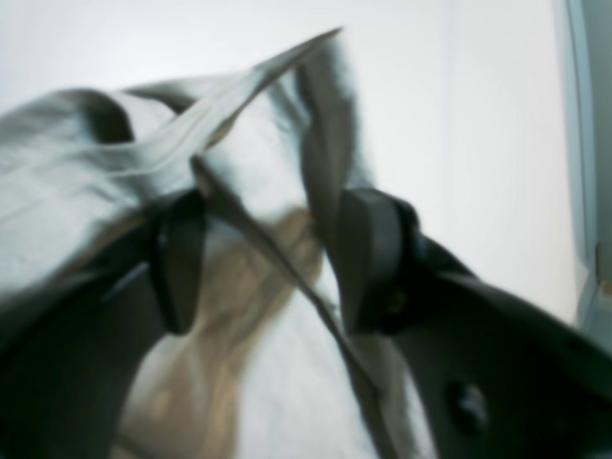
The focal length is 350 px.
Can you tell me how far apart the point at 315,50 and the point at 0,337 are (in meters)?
0.159

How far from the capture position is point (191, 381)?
0.127 metres

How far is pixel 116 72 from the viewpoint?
10.8 cm

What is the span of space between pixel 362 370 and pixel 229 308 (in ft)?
0.339

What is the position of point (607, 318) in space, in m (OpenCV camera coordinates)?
(0.576, 0.171, 0.707)

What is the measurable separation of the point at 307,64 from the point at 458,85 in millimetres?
160

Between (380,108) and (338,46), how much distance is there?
4.3 cm

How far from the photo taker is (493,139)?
0.314 meters

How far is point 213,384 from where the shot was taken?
13.4cm

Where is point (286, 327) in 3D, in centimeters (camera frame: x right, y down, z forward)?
(-0.9, 4.4, 15.4)

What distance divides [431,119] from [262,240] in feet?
0.546

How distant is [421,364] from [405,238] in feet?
0.099

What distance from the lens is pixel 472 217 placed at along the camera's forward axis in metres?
0.295

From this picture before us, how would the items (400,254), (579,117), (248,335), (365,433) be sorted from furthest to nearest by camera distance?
1. (579,117)
2. (365,433)
3. (248,335)
4. (400,254)

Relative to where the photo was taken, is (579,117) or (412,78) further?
(579,117)

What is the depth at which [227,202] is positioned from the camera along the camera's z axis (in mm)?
126

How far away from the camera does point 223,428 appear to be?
141 millimetres

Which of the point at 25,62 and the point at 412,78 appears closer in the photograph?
the point at 25,62

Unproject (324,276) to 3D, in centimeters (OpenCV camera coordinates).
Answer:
(0.8, 2.2, 15.9)

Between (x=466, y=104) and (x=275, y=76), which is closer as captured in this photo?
(x=275, y=76)

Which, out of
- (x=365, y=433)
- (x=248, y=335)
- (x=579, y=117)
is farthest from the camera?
(x=579, y=117)

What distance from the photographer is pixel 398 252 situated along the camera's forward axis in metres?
0.085

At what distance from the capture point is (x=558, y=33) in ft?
1.397
